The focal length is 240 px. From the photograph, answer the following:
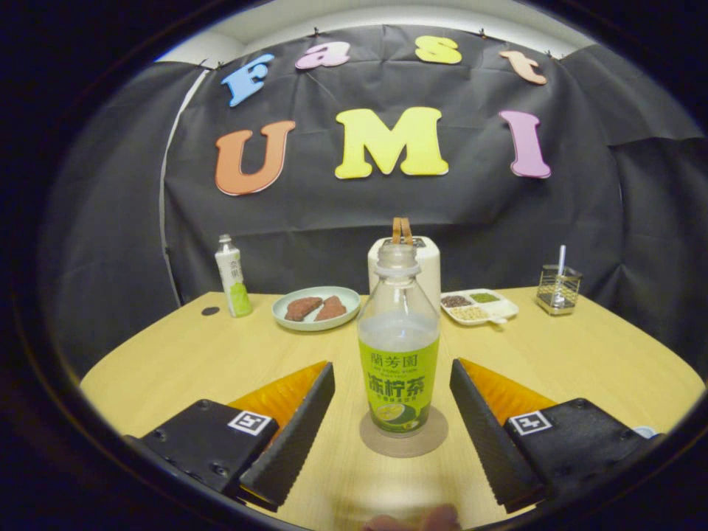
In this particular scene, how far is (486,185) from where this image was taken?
0.58 m

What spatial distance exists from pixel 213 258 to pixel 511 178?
1.04 metres

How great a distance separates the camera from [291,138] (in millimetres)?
645

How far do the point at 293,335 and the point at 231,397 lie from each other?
0.21m

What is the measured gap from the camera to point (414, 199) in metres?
0.63

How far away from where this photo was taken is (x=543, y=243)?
1.888 ft

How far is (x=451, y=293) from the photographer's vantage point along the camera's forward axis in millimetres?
555

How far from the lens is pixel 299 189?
2.213ft

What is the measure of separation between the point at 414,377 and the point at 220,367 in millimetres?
339

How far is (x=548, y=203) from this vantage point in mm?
542

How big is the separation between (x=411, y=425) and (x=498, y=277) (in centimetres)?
62.7

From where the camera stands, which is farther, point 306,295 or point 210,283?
point 210,283

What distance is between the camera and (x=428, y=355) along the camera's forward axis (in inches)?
5.83

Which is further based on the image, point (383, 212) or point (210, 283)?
point (210, 283)

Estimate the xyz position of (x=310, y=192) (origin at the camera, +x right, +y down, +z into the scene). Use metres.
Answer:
(-0.137, -0.246, 0.672)

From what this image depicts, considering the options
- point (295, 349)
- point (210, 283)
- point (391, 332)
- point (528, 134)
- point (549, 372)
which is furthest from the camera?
point (210, 283)

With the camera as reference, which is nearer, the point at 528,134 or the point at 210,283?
the point at 528,134

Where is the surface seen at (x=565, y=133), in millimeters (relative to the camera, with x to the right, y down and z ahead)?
(718, -575, 446)

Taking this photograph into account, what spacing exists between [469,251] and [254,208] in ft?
2.25

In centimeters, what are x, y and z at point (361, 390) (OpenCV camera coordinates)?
(0.3, 18.1, 26.3)

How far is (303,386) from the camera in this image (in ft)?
0.37

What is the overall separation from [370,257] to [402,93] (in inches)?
25.70

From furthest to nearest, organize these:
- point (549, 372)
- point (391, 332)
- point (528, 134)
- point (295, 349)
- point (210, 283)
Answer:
point (210, 283)
point (528, 134)
point (295, 349)
point (549, 372)
point (391, 332)
